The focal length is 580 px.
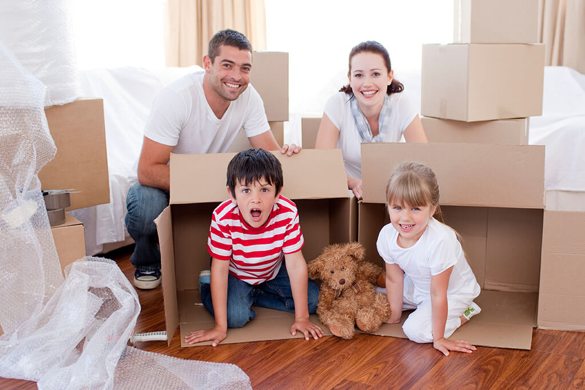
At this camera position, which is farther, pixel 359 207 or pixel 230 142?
pixel 230 142

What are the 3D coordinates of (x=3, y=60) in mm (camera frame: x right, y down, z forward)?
(-624, -289, 1244)

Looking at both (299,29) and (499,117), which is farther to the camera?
(299,29)

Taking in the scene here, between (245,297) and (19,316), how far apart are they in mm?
526

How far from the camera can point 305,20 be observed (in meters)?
3.44

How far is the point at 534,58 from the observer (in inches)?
75.5

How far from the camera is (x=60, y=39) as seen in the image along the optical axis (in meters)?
1.47

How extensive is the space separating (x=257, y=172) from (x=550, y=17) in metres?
2.33

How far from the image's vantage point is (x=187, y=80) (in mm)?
1762

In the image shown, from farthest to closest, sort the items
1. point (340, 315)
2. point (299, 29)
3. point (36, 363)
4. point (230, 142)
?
point (299, 29) → point (230, 142) → point (340, 315) → point (36, 363)

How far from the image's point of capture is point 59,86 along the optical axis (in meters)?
1.50

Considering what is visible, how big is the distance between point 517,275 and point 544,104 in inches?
47.7

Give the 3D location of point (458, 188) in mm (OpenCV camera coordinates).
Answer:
(410, -15, 1423)

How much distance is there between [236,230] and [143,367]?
1.24ft

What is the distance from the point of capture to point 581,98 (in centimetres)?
260

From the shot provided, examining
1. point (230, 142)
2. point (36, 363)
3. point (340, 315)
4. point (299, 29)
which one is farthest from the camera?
point (299, 29)

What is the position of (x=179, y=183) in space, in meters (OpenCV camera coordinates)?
(-0.28, -0.03, 1.44)

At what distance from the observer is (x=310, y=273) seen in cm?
152

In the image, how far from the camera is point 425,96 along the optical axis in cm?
209

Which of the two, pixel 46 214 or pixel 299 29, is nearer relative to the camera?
pixel 46 214

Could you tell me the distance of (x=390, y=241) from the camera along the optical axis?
141cm

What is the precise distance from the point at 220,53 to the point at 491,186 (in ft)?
2.83

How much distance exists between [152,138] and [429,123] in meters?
0.98
